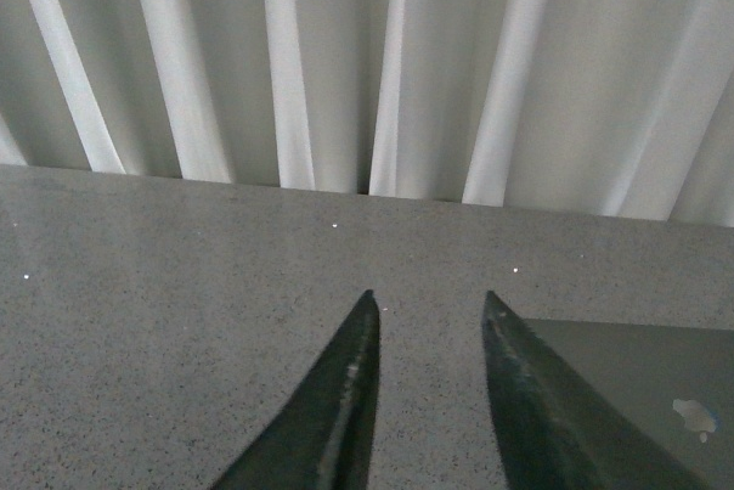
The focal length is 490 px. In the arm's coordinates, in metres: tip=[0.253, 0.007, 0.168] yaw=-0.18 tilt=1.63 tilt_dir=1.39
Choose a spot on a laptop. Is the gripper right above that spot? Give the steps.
Laptop: pixel (654, 375)
Spot straight below the gripper: below the picture
Error right in the picture ≈ 0.242 m
Error up in the picture ≈ 0.228 m
Picture right, in the arm's axes = (cos(yaw), sin(yaw)) = (cos(-0.18), sin(-0.18)) = (0.984, -0.179)
Picture up, in the arm's axes = (-sin(yaw), cos(yaw)) = (0.179, 0.984)
Move = error right * picture right + error up * picture up = 0.242 * (0.984, -0.179) + 0.228 * (0.179, 0.984) = (0.279, 0.181) m
Goal = tip + move = (0.253, 0.007) + (0.279, 0.181) = (0.532, 0.188) m
Length of the move = sqrt(0.279^2 + 0.181^2) = 0.333 m
Lined up (within 0.02 m)? 0.333 >= 0.02, so no
